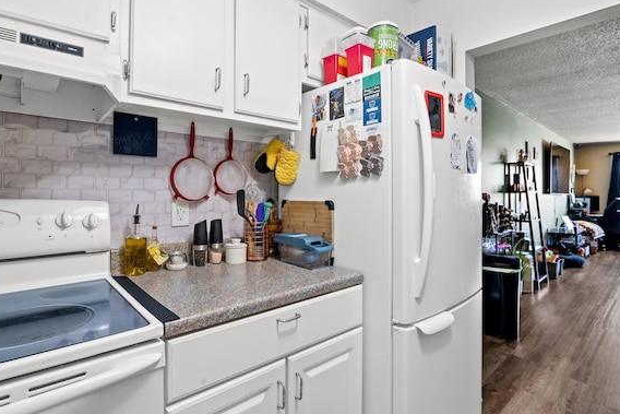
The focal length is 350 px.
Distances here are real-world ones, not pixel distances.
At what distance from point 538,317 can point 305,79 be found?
139 inches

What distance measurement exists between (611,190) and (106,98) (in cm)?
1104

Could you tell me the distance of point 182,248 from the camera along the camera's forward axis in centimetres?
159

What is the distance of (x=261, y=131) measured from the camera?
6.00 ft

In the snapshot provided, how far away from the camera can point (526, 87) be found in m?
4.12

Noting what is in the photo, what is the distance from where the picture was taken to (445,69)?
1.77 m

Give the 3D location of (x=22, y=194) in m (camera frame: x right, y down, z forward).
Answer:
(-1.01, -0.04, 1.22)

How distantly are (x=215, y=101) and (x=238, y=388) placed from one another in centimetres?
101

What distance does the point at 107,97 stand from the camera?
1.24 meters

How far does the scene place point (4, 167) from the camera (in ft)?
3.92

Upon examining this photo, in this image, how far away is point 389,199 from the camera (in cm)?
138

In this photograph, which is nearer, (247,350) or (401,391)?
(247,350)

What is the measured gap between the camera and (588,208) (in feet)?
29.5

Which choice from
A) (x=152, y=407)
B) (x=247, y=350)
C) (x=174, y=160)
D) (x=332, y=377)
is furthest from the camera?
(x=174, y=160)

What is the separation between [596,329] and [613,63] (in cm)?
248

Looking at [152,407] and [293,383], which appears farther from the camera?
[293,383]

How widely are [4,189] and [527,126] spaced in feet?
21.6

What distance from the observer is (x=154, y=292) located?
3.82ft

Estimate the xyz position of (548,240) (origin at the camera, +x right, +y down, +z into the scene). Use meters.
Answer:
(4.45, 0.63, 6.72)

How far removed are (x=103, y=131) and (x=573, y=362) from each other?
342 cm

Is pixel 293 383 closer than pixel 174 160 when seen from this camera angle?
Yes

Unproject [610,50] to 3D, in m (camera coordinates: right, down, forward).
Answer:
(2.55, -1.33, 3.04)

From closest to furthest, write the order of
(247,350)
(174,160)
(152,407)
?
(152,407) → (247,350) → (174,160)
